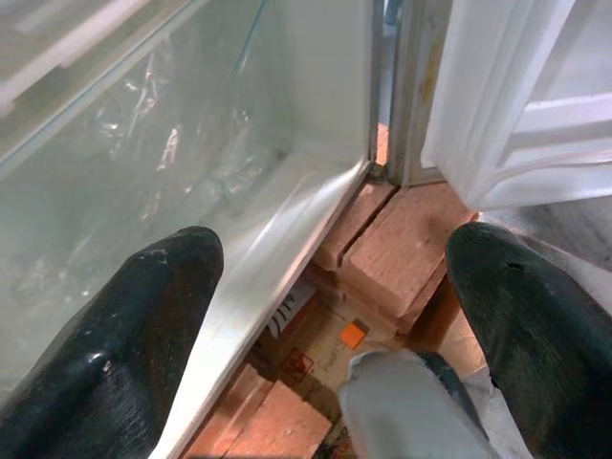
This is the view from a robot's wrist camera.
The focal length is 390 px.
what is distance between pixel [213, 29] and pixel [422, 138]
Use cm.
Approximately 22 centimetres.
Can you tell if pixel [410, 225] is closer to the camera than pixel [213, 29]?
No.
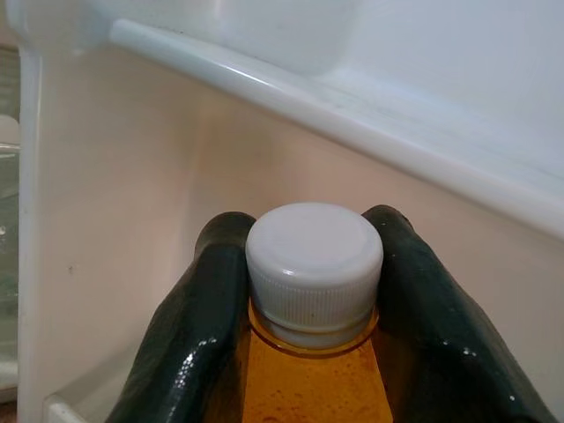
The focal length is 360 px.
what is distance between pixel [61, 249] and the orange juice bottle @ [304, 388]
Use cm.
Approximately 15 centimetres.
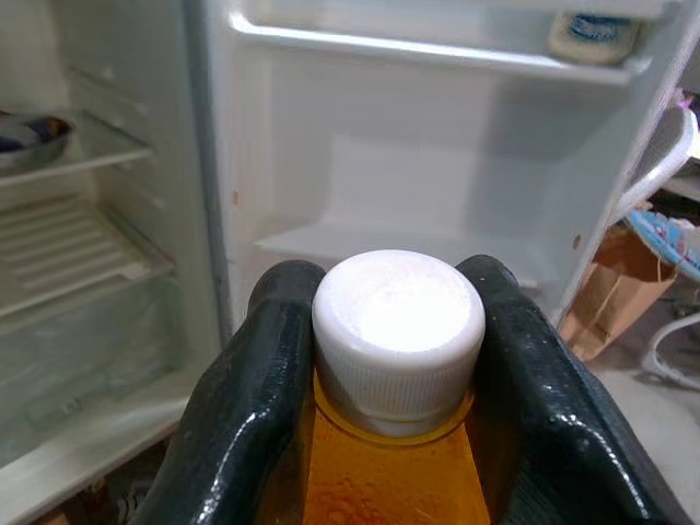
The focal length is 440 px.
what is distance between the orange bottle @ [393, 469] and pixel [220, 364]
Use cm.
Approximately 4 centimetres.
